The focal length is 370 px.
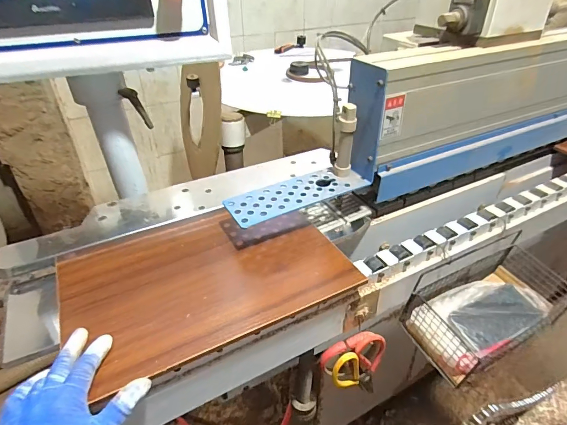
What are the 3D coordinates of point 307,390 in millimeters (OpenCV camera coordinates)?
(42, 304, 625)

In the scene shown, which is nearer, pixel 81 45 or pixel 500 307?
pixel 81 45

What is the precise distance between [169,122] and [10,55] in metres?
1.752

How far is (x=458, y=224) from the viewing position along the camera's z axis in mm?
619

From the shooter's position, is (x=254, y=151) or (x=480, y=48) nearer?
(x=480, y=48)

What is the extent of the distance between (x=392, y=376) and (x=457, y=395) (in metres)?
0.362

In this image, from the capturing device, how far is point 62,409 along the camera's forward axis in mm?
336

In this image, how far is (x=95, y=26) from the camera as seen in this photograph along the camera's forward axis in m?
0.537

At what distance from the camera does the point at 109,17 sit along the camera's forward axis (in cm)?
53.5

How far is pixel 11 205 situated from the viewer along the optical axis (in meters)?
1.816

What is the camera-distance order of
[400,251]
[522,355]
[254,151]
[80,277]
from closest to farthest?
[80,277] < [400,251] < [522,355] < [254,151]

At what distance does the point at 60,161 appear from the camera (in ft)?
5.668

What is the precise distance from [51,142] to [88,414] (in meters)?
1.675

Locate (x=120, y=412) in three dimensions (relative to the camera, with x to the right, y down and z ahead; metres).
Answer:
(-0.158, 0.193, 0.355)

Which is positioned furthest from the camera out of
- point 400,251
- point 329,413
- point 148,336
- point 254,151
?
point 254,151

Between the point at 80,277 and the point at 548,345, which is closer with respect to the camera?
the point at 80,277

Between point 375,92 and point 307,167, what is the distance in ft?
0.776

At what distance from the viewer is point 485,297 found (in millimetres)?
649

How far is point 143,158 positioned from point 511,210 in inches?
80.22

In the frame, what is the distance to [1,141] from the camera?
1.618 meters

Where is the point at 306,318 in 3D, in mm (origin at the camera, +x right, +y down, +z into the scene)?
(30, 141, 488)

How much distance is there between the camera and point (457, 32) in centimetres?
59.6

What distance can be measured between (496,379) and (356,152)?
49.62 inches
